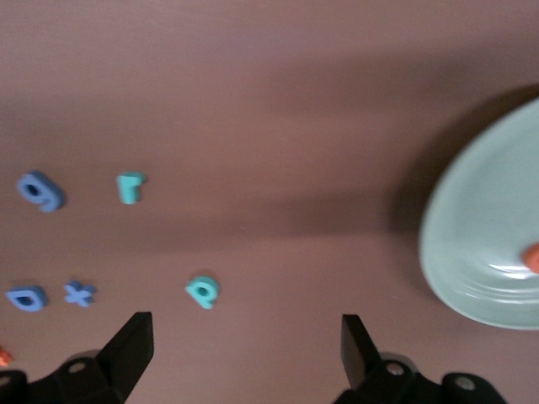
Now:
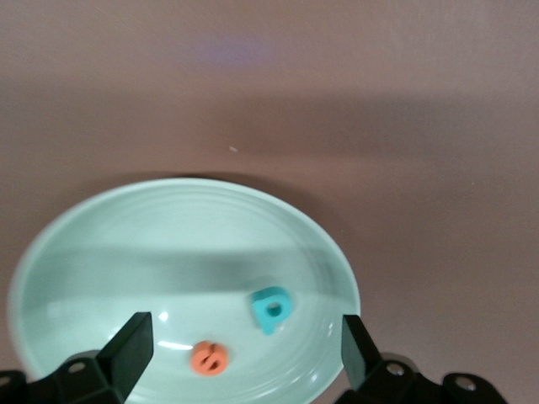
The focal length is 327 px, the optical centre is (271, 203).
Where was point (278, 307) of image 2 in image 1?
out of view
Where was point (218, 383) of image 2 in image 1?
out of view
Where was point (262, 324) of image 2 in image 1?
out of view
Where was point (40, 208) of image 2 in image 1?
[439, 124]
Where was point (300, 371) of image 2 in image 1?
out of view
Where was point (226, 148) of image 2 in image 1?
out of view
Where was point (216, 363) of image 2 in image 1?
out of view
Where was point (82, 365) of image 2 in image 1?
on the gripper
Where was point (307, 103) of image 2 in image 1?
out of view
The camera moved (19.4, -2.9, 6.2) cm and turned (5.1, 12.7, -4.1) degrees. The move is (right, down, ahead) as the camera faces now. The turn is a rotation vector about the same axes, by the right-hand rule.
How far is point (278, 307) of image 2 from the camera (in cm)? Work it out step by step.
Same point in image 1: out of view, so can't triangulate
Estimated depth ≈ 21.3 cm
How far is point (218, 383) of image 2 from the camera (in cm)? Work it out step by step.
Same point in image 1: out of view, so can't triangulate
Estimated depth ≈ 23.7 cm
